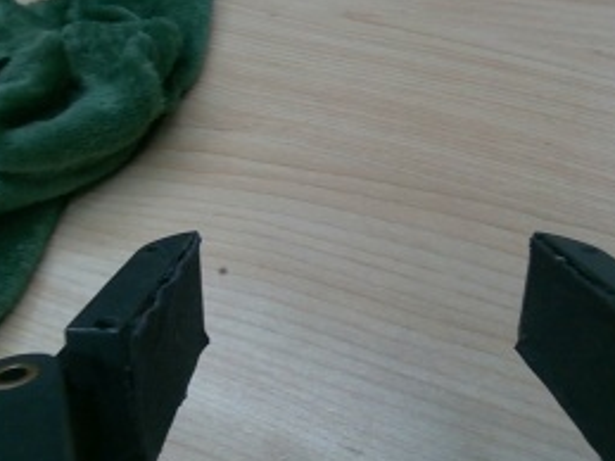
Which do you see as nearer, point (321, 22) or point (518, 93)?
point (518, 93)

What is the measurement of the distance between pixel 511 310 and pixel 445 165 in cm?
6.1

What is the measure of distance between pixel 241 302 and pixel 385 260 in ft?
0.158

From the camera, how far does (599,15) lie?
0.763 ft

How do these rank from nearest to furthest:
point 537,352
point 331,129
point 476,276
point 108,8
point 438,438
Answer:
point 537,352
point 438,438
point 476,276
point 331,129
point 108,8

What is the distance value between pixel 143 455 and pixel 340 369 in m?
0.082

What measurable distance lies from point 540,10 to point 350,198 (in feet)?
0.470

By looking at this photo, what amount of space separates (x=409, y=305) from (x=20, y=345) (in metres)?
0.121

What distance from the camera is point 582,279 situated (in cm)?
8.0

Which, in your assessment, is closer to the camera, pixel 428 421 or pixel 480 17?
pixel 428 421

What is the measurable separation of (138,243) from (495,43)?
0.569 ft

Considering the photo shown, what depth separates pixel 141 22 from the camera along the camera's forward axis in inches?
8.36

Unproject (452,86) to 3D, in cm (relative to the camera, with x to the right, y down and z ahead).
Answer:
(6.0, -6.0, 21.3)

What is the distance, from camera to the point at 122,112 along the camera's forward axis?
181mm

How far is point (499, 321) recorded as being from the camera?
14.9 cm

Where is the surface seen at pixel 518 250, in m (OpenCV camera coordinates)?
(0.067, 0.006, 0.163)

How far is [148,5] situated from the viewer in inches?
9.50

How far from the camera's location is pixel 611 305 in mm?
73

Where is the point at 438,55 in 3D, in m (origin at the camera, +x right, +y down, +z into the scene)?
(0.058, -0.077, 0.227)

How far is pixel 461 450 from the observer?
130mm

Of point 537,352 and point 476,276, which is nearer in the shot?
point 537,352

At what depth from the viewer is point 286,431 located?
0.137 m

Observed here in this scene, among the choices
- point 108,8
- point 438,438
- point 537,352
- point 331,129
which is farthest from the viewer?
point 108,8
